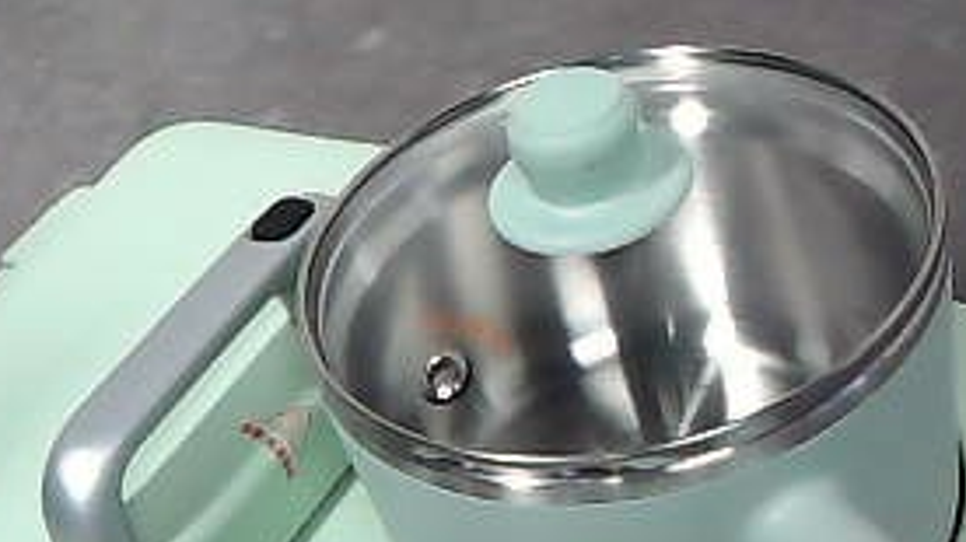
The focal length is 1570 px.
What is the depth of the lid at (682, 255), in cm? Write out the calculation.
Actual size ≈ 15.0 cm
Opposite edges: (324, 364), (937, 178)
Apparent size = √((937 - 324)² + (364 - 178)²) = 641 px
Distance = focal length × actual size / apparent size = 1570 × 15.0 / 641 = 36.7 cm
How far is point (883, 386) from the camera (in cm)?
34.0
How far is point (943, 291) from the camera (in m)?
0.351
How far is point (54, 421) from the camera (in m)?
0.496
